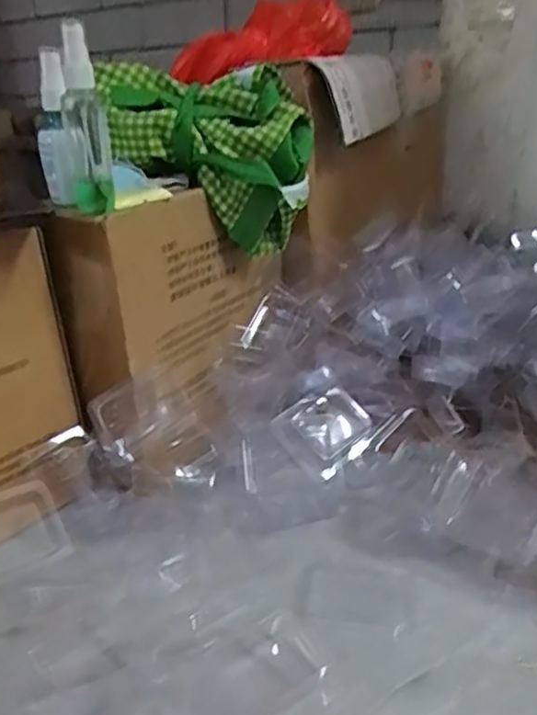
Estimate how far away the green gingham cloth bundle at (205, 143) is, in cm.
64.1
